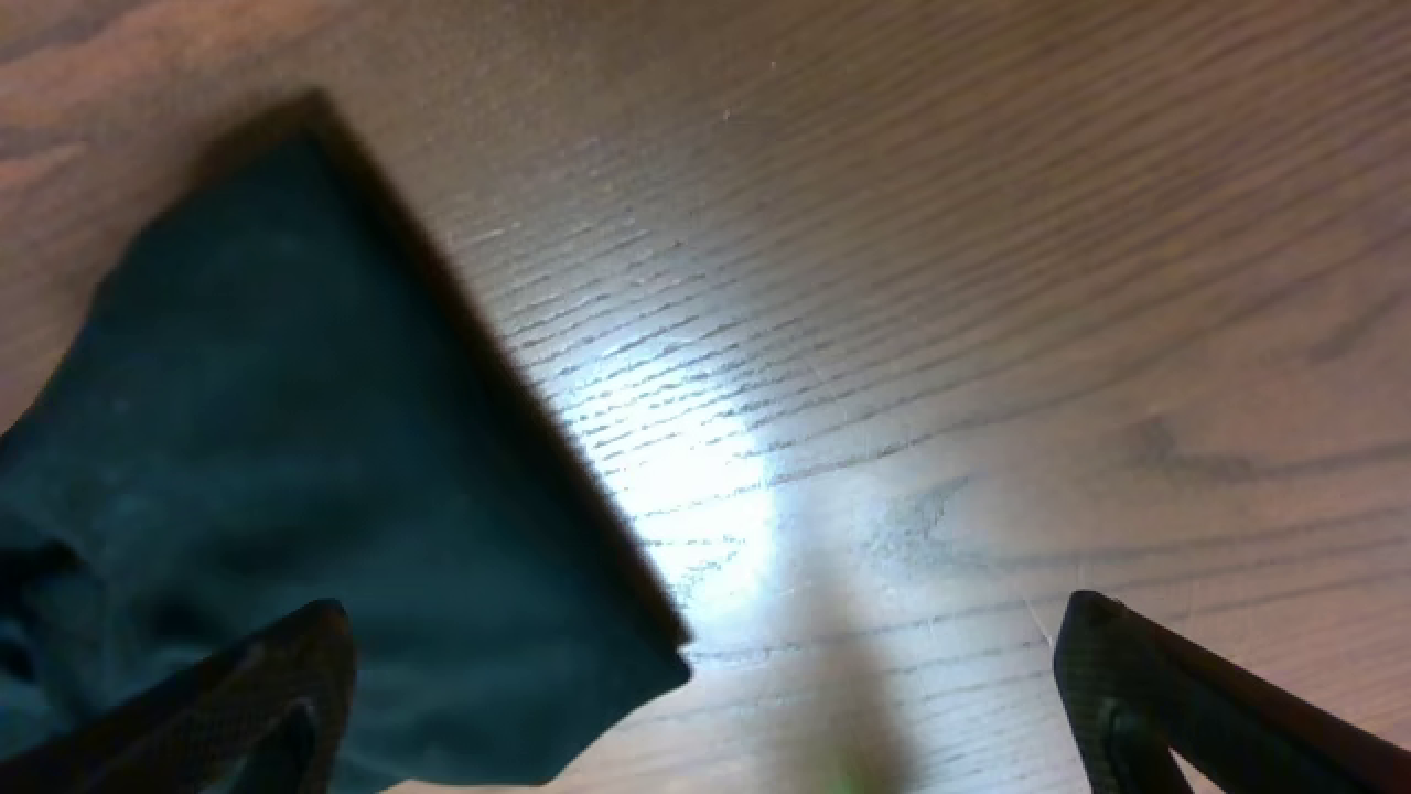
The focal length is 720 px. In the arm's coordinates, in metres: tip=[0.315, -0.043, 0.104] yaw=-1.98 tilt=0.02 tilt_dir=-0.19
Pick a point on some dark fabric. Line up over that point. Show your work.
Dark fabric: pixel (267, 453)
Going straight down, the gripper lands at: (703, 352)
Error right in the picture ~ -0.130 m
Error up in the picture ~ -0.031 m
Picture right, in the arm's axes = (cos(yaw), sin(yaw)) = (cos(-1.98), sin(-1.98)) = (-0.398, -0.917)
Picture up, in the arm's axes = (-sin(yaw), cos(yaw)) = (0.917, -0.398)
Move = error right * picture right + error up * picture up = -0.130 * (-0.398, -0.917) + (-0.031) * (0.917, -0.398) = (0.023, 0.132) m
Target = tip + move = (0.315, -0.043) + (0.023, 0.132) = (0.338, 0.089) m
Distance to move = sqrt(0.023**2 + 0.132**2) = 0.134 m
Already lined up (within 0.02 m)? 0.134 >= 0.02, so no
